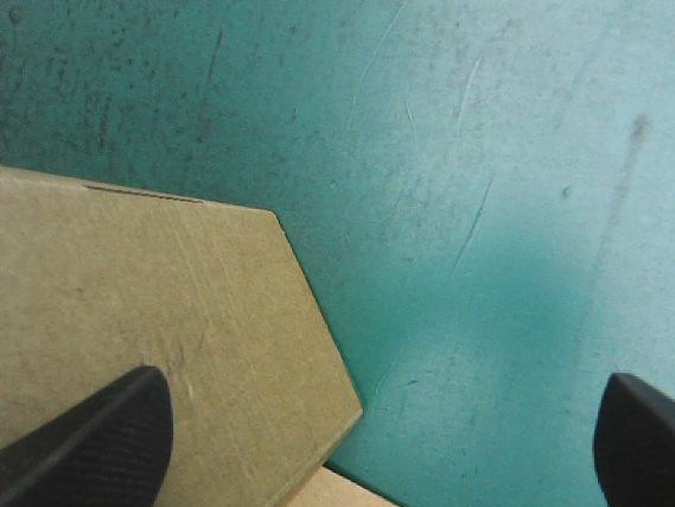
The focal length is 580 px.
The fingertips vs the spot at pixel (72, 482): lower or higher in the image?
The fingertips are higher in the image.

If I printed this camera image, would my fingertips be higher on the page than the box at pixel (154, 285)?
No.

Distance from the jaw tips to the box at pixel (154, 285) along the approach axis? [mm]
37 mm ahead.

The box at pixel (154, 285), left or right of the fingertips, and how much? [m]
Best guess: 0.059 m left.

